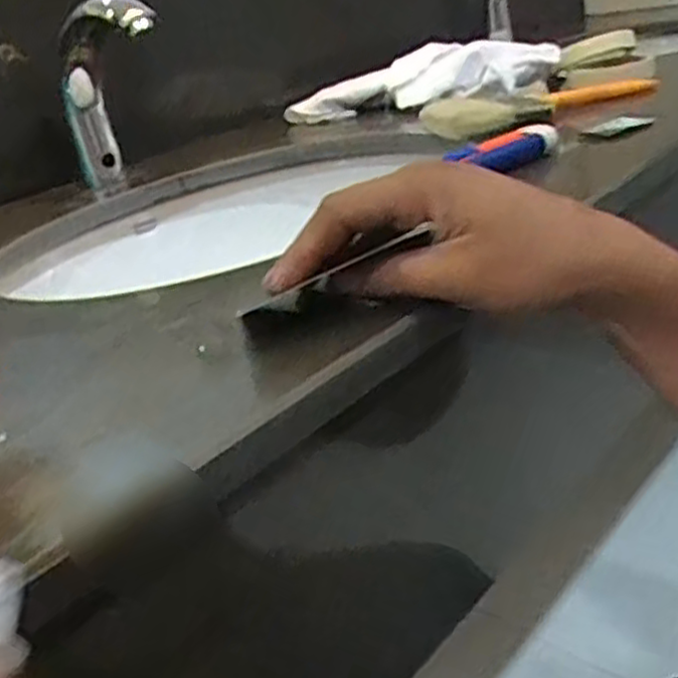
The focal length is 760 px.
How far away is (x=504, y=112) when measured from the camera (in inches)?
26.87

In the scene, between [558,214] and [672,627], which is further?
[672,627]

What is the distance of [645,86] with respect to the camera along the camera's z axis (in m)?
0.75

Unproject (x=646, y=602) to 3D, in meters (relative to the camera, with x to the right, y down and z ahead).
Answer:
(0.479, 0.410, 1.194)

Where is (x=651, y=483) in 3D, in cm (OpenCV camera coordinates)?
(48.0, 22.2, 117.5)

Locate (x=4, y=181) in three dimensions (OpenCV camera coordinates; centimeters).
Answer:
(-46.4, -21.8, 105.5)

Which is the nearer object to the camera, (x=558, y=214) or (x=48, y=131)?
(x=558, y=214)

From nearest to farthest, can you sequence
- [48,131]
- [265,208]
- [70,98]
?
[70,98]
[265,208]
[48,131]

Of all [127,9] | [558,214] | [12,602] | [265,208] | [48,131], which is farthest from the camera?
[48,131]

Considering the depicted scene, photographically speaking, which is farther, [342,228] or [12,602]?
[342,228]

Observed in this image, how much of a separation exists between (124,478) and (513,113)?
49.5 cm

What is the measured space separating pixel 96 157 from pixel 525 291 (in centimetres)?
56.2

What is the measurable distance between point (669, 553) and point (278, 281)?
107.2 cm

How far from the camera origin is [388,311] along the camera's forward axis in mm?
364

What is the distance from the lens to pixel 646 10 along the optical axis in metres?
1.55

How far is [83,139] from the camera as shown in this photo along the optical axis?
766 millimetres

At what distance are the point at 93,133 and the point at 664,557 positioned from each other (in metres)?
1.04

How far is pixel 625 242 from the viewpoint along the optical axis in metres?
0.35

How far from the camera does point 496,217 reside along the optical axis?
334 mm

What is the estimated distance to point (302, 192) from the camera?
83.3cm

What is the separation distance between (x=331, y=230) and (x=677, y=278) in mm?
165

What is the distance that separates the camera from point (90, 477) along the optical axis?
1.140 ft

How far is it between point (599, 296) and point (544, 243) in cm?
3.8
